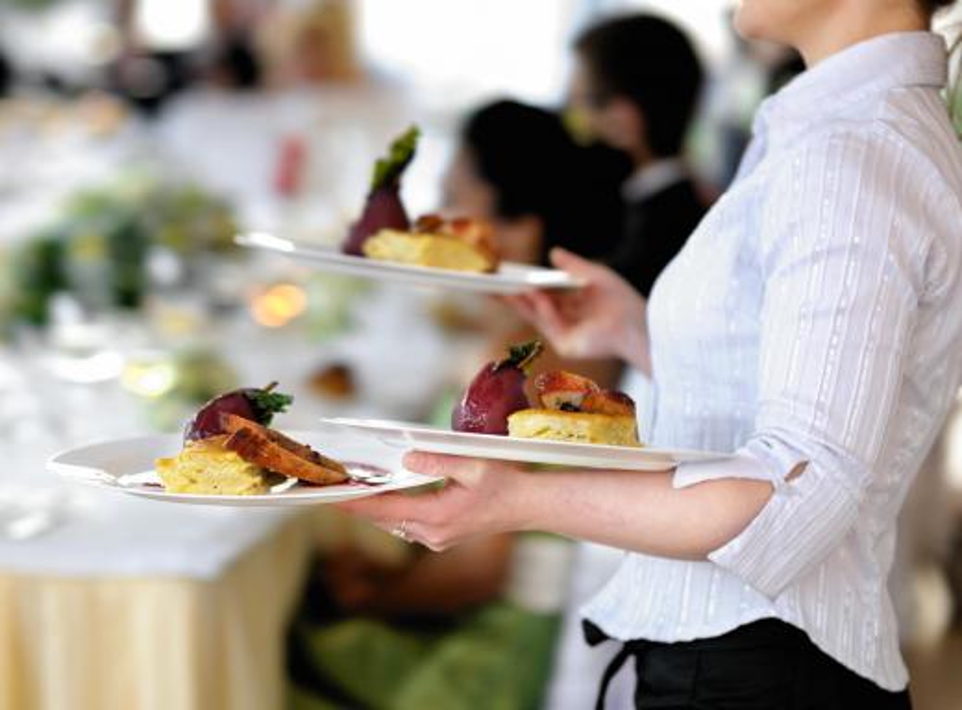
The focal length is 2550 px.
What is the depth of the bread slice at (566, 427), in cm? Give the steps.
Endpoints: (508, 422), (637, 431)
Real span ≈ 9.1 cm
Span in pixels = √((637 − 508)² + (431 − 422)²) = 129 px
Depth = focal length × real span / span in pixels = 2550 × 9.1 / 129 = 179.9 cm
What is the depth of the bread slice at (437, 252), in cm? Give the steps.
Endpoints: (363, 246), (497, 261)
Real span ≈ 12.7 cm
Span in pixels = √((497 − 363)² + (261 − 246)²) = 135 px
Depth = focal length × real span / span in pixels = 2550 × 12.7 / 135 = 239.9 cm
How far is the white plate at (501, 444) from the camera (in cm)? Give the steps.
Endpoints: (323, 421), (720, 459)
Real span ≈ 26.6 cm
Span in pixels = √((720 − 323)² + (459 − 421)²) = 399 px
Depth = focal length × real span / span in pixels = 2550 × 26.6 / 399 = 170.0 cm
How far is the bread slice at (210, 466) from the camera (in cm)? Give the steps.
Endpoints: (156, 476), (282, 478)
Real span ≈ 9.0 cm
Span in pixels = √((282 − 156)² + (478 − 476)²) = 126 px
Depth = focal length × real span / span in pixels = 2550 × 9.0 / 126 = 182.1 cm
